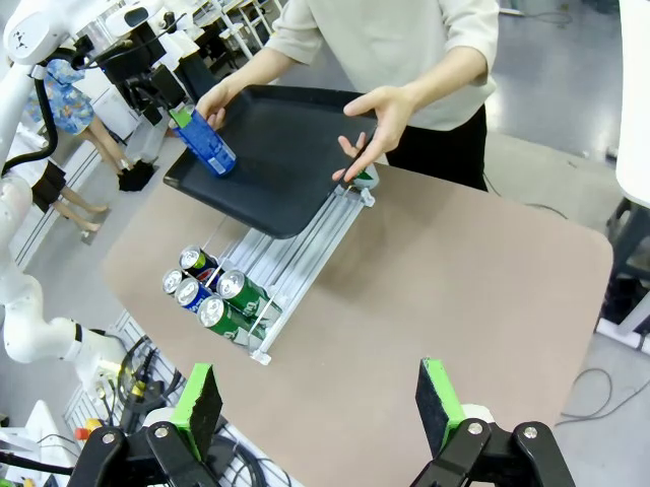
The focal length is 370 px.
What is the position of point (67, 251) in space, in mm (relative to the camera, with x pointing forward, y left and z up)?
(3088, 2592, 19)

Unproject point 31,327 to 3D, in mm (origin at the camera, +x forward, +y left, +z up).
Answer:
(685, 714, -181)

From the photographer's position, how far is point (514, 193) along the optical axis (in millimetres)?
1599

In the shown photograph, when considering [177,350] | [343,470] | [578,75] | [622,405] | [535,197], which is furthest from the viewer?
[578,75]

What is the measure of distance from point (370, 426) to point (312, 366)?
14.3 centimetres

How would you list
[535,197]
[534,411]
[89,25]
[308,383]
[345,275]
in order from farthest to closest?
[535,197], [345,275], [308,383], [534,411], [89,25]

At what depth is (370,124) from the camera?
58.2 cm

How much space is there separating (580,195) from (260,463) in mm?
1711

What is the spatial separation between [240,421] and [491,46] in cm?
78.9

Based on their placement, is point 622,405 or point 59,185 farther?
point 59,185

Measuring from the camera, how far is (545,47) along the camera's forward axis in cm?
203.4

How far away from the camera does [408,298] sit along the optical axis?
0.60 m

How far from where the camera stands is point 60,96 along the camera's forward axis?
2.09 m

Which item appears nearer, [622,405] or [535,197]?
[622,405]

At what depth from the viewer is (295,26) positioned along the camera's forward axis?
0.69 m

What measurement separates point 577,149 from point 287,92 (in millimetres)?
1668

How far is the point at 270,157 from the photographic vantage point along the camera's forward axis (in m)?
0.63

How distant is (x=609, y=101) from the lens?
161.9cm

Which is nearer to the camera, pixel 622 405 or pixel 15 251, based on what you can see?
pixel 622 405

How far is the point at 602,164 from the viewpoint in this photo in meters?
1.47

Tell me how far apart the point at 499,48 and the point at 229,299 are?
8.689 ft

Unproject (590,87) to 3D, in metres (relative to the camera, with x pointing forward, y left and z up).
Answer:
(1.723, -1.655, 1.034)

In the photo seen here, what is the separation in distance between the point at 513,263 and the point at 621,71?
2.37m
